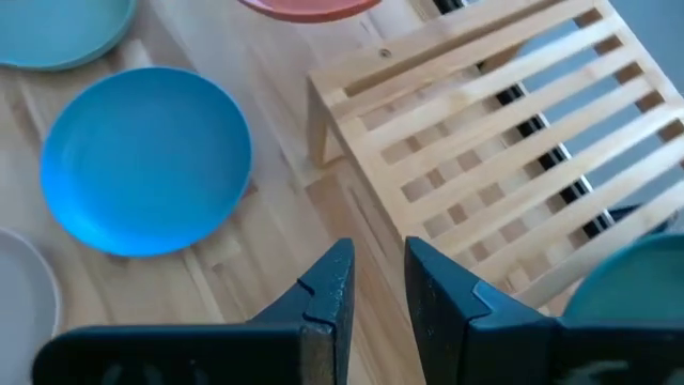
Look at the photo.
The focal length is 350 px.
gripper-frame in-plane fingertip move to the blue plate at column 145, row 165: Left by 226 millimeters, down by 44 millimeters.
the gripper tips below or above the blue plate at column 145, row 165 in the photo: Below.
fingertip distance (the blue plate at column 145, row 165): 345 millimeters.
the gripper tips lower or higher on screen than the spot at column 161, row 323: Higher.
